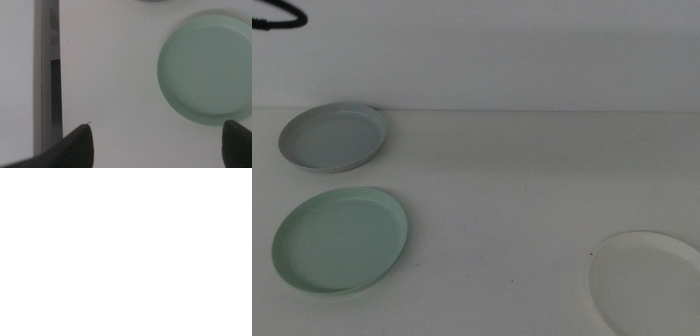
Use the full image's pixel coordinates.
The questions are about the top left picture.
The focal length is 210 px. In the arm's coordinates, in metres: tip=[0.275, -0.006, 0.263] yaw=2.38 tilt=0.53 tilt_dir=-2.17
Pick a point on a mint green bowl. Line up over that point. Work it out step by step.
Mint green bowl: pixel (215, 69)
Spot straight below the gripper: (168, 124)
Offset right in the image ≈ 0.086 m
Offset up in the image ≈ 0.091 m
Image right, in the arm's axes = (cos(yaw), sin(yaw)) = (cos(2.38), sin(2.38)) = (-0.724, 0.690)
Image up, in the arm's axes = (-sin(yaw), cos(yaw)) = (-0.690, -0.724)
Move = offset right × image right + offset up × image up = 0.086 × (-0.724, 0.690) + 0.091 × (-0.690, -0.724) = (-0.125, -0.007) m
Target = tip + move = (0.275, -0.006) + (-0.125, -0.007) = (0.150, -0.013) m
Distance to move = √((-0.125)² + (-0.007)²) = 0.125 m
Lined up already (within 0.02 m)? 0.125 ≥ 0.02, so no
